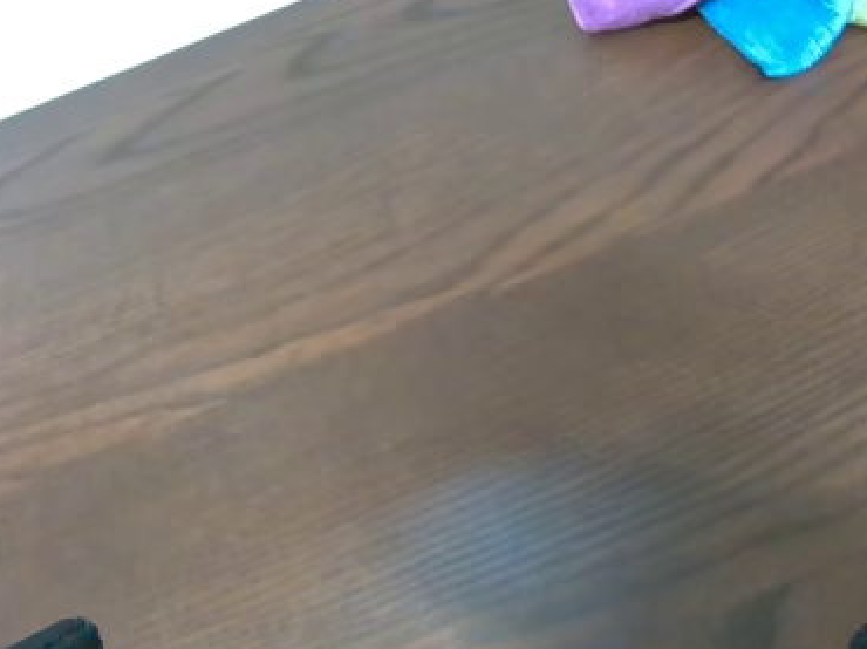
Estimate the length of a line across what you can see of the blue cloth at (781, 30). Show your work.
True size ~ 6.7 cm
Endpoints: (718, 30), (842, 30)
Size in pixels = 842 - 718 = 124 px
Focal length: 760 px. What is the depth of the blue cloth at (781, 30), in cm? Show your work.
Depth = focal length * true size / size in pixels = 760 * 6.7 / 124 = 41.1 cm
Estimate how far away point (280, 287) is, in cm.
41.1
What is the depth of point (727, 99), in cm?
42.2
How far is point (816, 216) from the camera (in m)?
0.364
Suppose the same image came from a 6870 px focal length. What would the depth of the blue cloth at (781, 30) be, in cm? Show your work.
Depth = focal length * true size / size in pixels = 6870 * 6.7 / 124 = 371.2 cm
